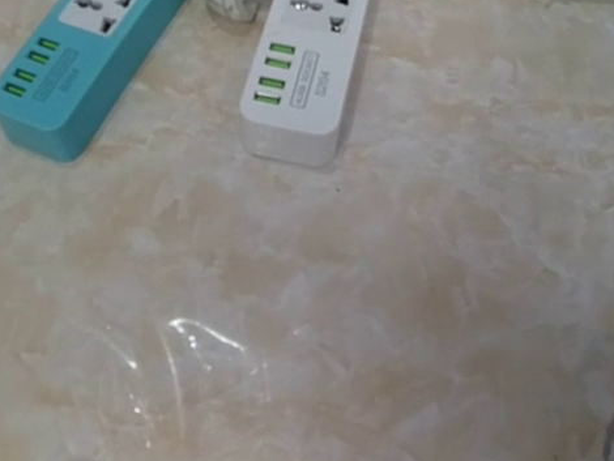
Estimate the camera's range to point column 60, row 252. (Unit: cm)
About 31.1 centimeters.

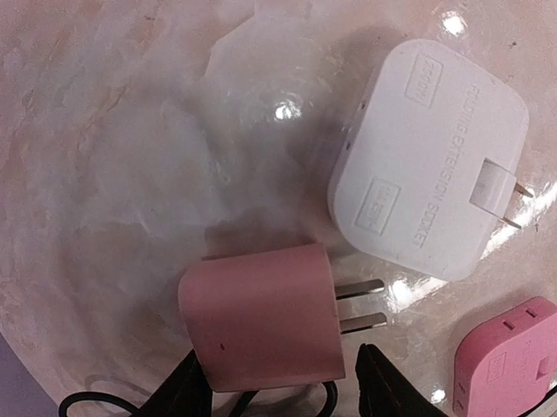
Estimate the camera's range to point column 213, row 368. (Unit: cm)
About 8.0 centimeters.

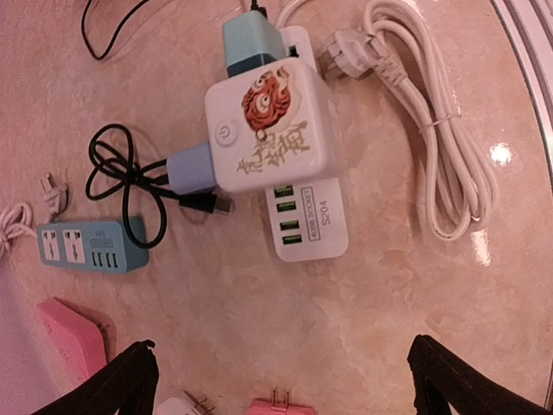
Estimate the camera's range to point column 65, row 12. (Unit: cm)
About 28.6 centimeters.

